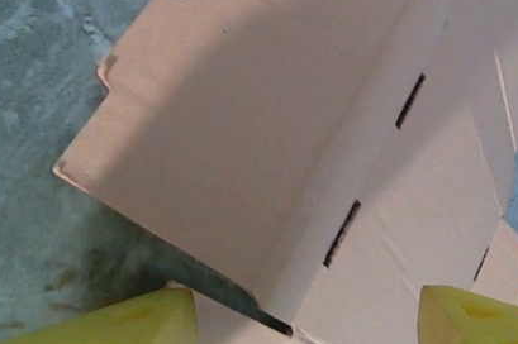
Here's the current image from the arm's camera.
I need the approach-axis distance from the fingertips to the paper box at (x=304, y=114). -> Still 0.037 m.
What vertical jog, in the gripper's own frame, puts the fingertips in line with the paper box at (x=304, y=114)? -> You'd move 0.024 m up.
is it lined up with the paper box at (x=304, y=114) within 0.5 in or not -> no
